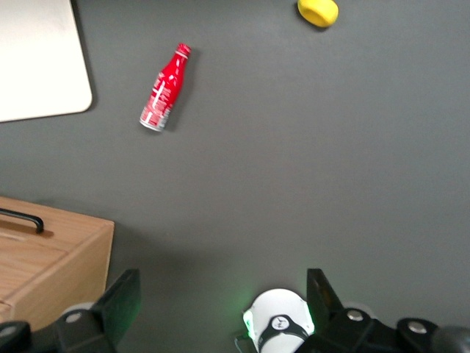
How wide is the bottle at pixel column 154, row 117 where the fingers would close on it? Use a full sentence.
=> The bottle at pixel column 154, row 117 is roughly 5.2 centimeters across.
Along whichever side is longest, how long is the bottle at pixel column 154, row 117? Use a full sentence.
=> A ruler laid along the bottle at pixel column 154, row 117 would read about 18.9 centimeters.
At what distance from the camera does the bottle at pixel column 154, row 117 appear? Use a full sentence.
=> In this image, the depth of the bottle at pixel column 154, row 117 is roughly 59.9 centimeters.
